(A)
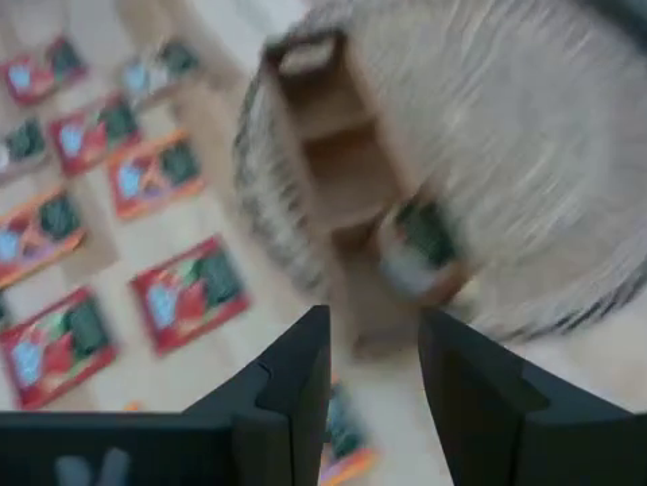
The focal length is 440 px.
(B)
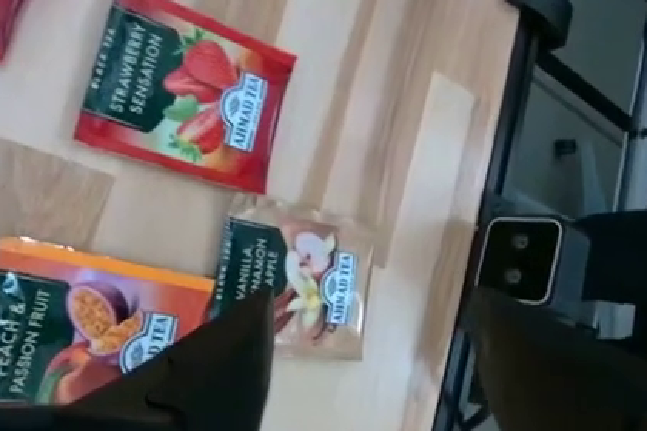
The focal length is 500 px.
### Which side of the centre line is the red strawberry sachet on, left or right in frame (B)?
Left.

